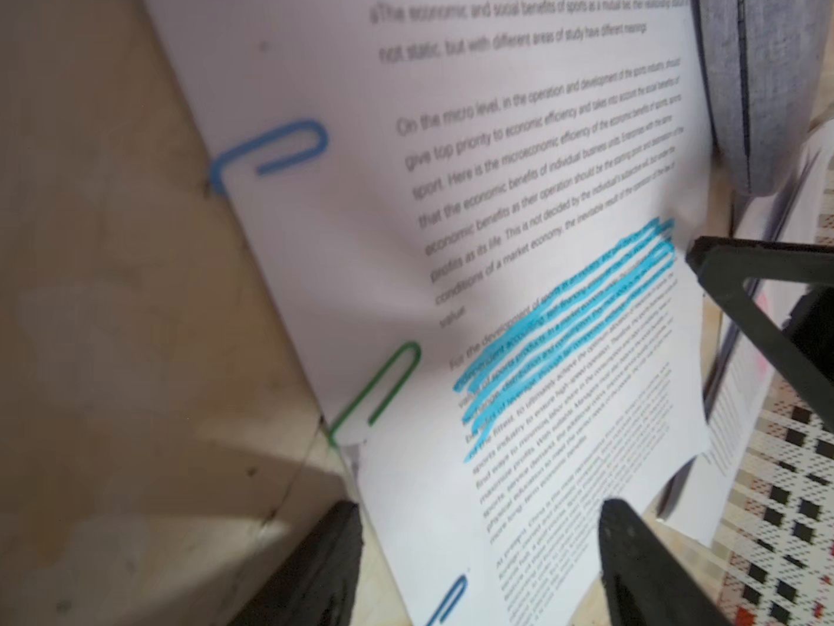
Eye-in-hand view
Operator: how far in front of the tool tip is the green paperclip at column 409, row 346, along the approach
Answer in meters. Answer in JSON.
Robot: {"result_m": 0.022}
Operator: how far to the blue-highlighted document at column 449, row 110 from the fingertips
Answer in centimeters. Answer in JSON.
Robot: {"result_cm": 9.1}
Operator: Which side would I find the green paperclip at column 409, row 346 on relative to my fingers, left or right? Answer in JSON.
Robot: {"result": "left"}
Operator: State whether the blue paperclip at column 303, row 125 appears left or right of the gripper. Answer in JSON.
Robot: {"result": "left"}
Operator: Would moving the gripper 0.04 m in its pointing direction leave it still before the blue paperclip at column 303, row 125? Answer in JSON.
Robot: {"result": false}
